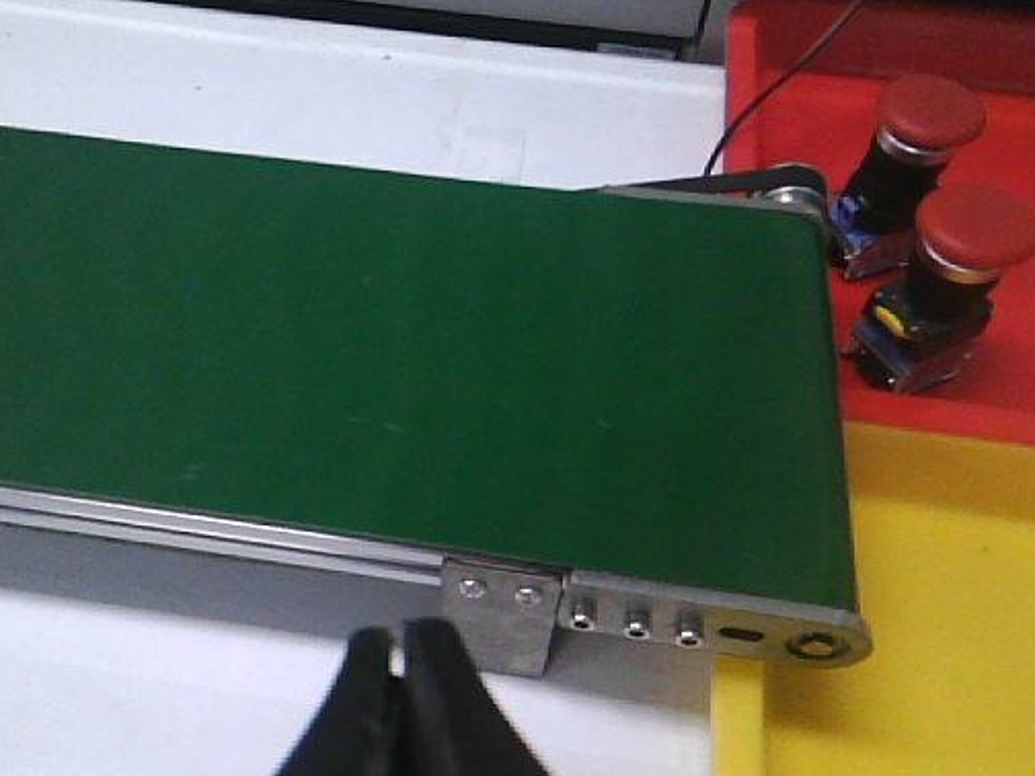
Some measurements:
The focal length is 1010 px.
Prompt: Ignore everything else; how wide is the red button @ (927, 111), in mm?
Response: 37 millimetres, roughly.

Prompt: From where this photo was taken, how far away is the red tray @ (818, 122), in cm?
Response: It's roughly 48.6 centimetres from the lens.

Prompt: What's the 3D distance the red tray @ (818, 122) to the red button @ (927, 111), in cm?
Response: They're about 11.8 centimetres apart.

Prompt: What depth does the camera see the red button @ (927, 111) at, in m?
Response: Around 0.373 metres.

